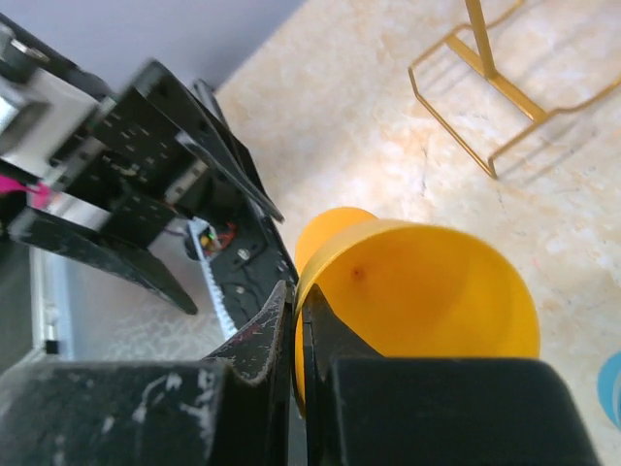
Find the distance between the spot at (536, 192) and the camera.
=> 36.3 centimetres.
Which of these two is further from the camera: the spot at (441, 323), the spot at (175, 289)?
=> The spot at (175, 289).
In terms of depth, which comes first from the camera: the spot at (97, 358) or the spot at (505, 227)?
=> The spot at (505, 227).
